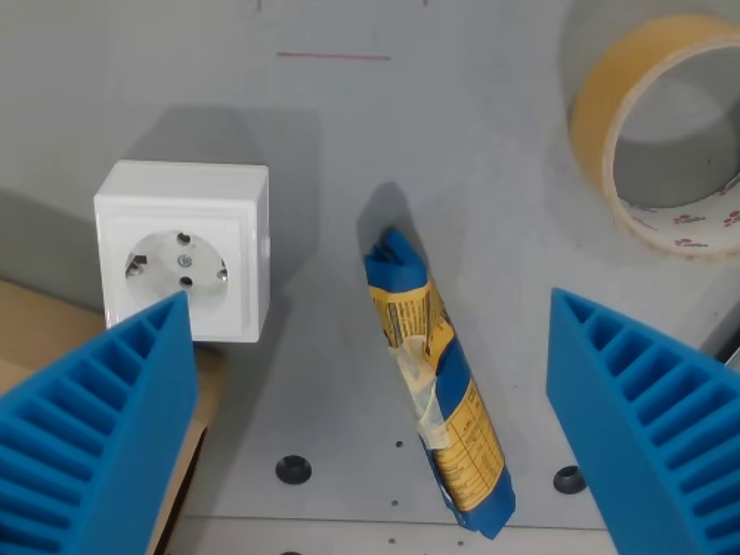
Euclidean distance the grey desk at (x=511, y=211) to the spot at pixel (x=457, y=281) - 4.0 cm.
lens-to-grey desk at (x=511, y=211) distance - 38.8 cm.
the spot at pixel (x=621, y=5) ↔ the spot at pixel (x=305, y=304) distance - 18.0 cm.
